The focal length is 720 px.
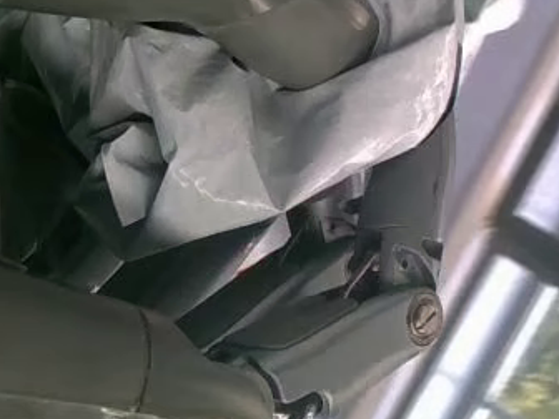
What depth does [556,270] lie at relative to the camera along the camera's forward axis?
81.98 inches

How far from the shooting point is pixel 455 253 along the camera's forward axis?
2212mm

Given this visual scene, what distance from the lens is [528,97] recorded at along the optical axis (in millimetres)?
2055

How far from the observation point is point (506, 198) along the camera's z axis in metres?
2.205

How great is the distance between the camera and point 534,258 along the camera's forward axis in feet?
6.973

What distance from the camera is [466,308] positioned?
2.298 meters

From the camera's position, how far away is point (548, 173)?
2.119 metres
